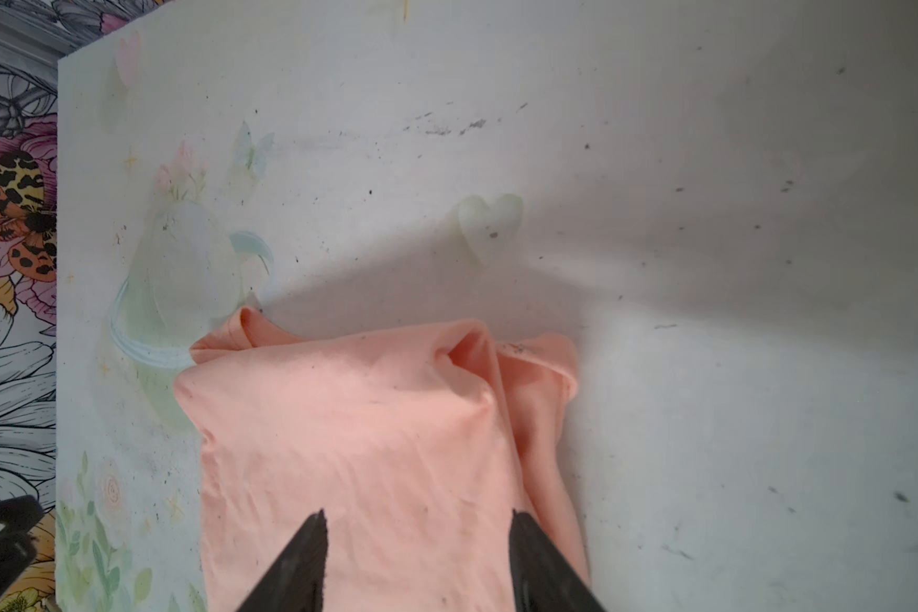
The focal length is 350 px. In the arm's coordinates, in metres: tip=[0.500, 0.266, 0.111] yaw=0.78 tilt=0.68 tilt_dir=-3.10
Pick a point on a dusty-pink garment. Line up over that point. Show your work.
Dusty-pink garment: at (394, 428)
Where the gripper would land: (498, 448)
Gap right in the image ≈ -0.054 m
Gap up in the image ≈ 0.002 m
Image right, in the arm's axes = (cos(yaw), sin(yaw)) = (cos(0.78), sin(0.78)) = (0.711, 0.703)
Image up, in the arm's axes = (-sin(yaw), cos(yaw)) = (-0.703, 0.711)
Move = gap right × image right + gap up × image up = -0.054 × (0.711, 0.703) + 0.002 × (-0.703, 0.711) = (-0.040, -0.037) m
New position = tip + move = (0.500, 0.266) + (-0.040, -0.037) = (0.460, 0.229) m
Length of the move = √((-0.040)² + (-0.037)²) = 0.054 m
Lined up before the move (within 0.02 m)? 0.054 ≥ 0.02, so no
